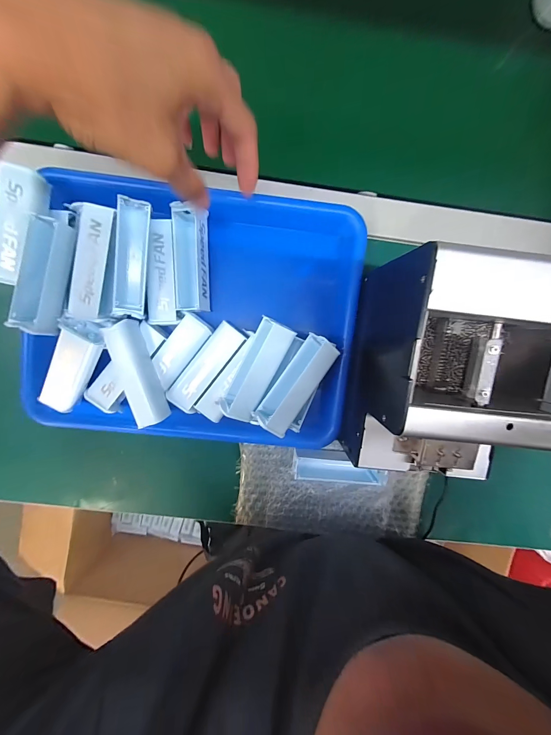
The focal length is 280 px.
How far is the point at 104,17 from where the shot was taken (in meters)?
0.117

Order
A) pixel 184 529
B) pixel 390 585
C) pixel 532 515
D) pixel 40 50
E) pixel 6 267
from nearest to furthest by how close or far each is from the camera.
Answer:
pixel 40 50 < pixel 390 585 < pixel 6 267 < pixel 532 515 < pixel 184 529

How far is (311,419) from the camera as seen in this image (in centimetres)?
31.7

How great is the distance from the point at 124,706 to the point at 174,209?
13.59 inches

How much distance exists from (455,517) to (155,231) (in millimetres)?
489

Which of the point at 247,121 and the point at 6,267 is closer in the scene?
the point at 247,121

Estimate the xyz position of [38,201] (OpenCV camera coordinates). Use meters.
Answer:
(-0.213, -0.149, 0.251)

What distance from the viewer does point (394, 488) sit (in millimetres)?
340

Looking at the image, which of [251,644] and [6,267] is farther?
[6,267]

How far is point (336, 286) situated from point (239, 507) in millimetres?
279

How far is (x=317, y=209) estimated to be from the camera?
0.921 ft

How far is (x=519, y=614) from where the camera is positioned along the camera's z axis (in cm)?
18.1

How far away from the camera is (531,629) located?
17.1 centimetres

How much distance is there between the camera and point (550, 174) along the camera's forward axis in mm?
379

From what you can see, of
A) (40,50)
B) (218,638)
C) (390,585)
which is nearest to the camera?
(40,50)

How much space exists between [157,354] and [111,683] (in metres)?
0.231

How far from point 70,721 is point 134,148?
0.281 meters

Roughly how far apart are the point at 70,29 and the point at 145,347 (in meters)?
0.213

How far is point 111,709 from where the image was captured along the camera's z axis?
13.6cm

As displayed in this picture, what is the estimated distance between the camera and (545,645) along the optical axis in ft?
0.534

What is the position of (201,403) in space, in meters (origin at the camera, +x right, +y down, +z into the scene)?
(-0.078, 0.038, 0.296)

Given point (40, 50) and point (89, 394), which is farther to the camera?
point (89, 394)

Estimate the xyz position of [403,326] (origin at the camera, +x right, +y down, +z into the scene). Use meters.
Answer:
(0.125, -0.040, 0.273)
